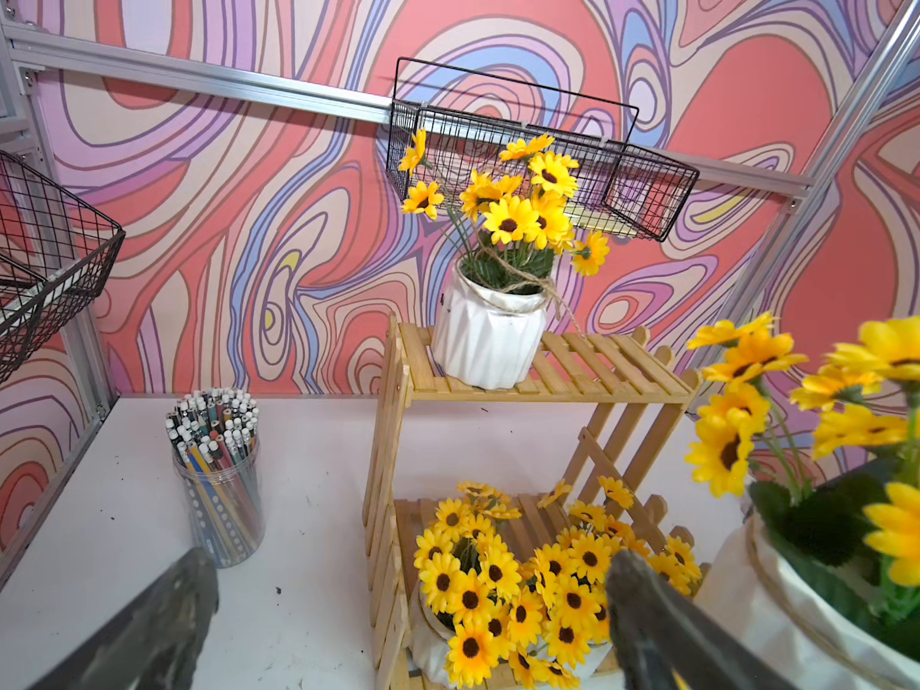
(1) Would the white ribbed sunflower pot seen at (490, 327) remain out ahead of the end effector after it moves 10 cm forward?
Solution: yes
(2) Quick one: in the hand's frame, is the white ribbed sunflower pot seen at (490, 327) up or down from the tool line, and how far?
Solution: 3.7 cm down
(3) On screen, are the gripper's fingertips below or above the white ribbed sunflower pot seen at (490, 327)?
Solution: below
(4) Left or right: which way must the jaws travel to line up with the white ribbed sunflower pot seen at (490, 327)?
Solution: right
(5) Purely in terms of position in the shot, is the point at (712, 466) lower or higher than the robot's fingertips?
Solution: higher
